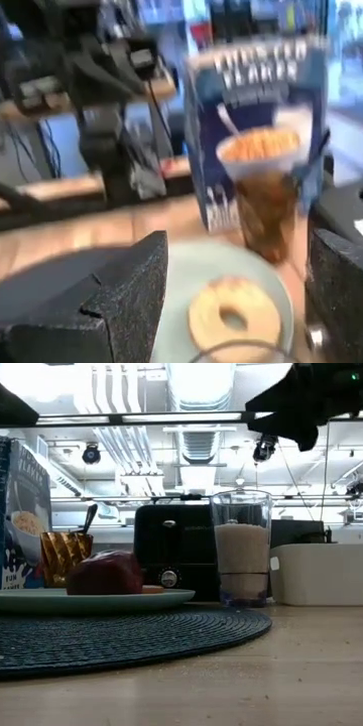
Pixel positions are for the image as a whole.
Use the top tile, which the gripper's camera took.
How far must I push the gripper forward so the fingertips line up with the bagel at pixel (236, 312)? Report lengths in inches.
8.8
